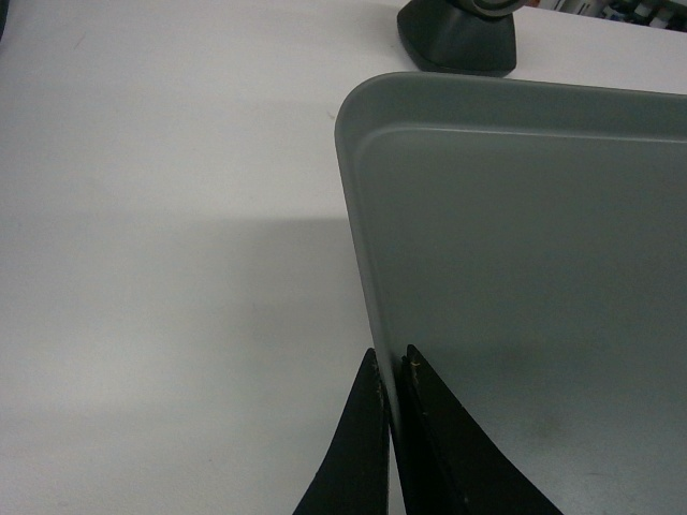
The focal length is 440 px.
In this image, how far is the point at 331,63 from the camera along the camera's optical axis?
0.341m

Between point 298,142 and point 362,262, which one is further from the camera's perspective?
point 298,142

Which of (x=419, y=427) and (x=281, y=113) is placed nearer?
(x=419, y=427)

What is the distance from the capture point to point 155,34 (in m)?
0.313

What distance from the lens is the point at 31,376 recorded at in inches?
6.59

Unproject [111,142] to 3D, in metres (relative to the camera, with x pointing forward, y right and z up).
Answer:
(0.245, -0.137, 0.071)

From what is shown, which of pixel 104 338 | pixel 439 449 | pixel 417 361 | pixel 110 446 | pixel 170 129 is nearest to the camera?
pixel 439 449

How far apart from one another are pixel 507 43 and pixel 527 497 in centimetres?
39.7

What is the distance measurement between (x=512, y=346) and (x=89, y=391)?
15.8 cm

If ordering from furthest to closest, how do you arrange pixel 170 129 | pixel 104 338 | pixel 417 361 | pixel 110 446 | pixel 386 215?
pixel 170 129, pixel 104 338, pixel 110 446, pixel 386 215, pixel 417 361

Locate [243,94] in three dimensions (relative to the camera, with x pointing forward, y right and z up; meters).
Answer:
(0.293, -0.074, 0.116)

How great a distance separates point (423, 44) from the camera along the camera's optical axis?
34.5 centimetres

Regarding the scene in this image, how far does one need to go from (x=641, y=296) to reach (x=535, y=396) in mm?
56

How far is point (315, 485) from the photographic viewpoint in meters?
0.063

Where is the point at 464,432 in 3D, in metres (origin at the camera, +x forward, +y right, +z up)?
(0.072, 0.019, -0.028)

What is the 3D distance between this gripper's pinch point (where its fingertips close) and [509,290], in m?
0.046

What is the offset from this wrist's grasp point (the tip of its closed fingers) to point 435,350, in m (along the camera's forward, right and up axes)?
(0.009, 0.012, 0.001)

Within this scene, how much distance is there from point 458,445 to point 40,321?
185mm

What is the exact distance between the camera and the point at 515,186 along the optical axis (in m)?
0.151

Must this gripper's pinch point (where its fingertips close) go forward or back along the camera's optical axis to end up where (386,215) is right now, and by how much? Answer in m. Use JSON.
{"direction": "forward", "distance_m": 0.031}

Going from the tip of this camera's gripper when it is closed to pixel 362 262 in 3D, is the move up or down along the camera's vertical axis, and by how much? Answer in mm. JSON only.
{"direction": "up", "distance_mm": 23}

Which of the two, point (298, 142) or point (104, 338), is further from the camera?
point (298, 142)

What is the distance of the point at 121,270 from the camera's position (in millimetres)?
200

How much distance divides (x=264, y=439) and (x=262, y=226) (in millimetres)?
108

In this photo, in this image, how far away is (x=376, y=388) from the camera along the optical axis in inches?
3.21

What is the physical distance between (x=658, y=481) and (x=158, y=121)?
0.285 meters

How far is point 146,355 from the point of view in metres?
0.181
